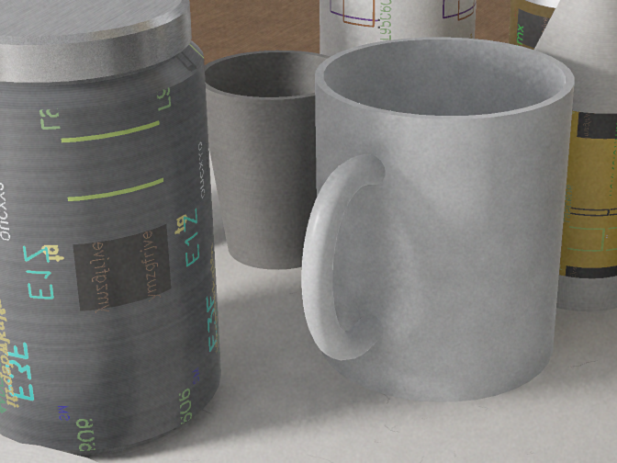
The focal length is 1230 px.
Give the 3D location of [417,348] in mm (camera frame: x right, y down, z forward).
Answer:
(38, 41, 428)

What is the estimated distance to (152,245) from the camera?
1.254 feet

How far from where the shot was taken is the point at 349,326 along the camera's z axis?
1.445 feet

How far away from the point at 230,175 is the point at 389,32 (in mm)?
104

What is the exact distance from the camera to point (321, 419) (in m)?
0.43

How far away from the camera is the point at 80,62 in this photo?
0.35 m

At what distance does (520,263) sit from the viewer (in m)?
0.42

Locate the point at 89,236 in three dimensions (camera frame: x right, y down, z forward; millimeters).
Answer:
(-66, 2, 371)

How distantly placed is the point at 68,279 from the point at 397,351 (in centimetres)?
12.1

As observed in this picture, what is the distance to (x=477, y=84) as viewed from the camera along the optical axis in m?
0.47

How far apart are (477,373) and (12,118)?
0.18 metres

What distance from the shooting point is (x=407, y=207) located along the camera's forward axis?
0.41 metres

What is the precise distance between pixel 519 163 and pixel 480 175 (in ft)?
0.05

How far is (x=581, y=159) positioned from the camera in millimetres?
466

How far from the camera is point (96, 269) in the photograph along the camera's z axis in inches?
14.81

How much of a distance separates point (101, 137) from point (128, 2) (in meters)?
0.05

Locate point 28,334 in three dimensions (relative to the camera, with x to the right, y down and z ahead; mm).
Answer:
(-88, 32, 386)
